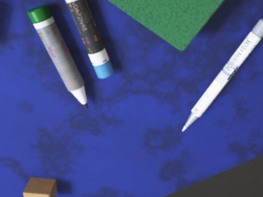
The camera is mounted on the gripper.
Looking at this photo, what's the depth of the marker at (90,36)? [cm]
I'd say 23.5 centimeters.
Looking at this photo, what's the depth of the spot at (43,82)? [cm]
I'd say 27.4 centimeters.
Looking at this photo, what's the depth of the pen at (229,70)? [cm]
I'd say 24.3 centimeters.
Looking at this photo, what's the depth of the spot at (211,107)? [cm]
I'd say 27.2 centimeters.
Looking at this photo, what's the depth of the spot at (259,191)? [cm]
I'd say 152.7 centimeters.
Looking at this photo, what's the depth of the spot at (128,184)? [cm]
I'd say 32.8 centimeters.
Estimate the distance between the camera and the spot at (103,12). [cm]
I'd estimate 23.9 centimeters.
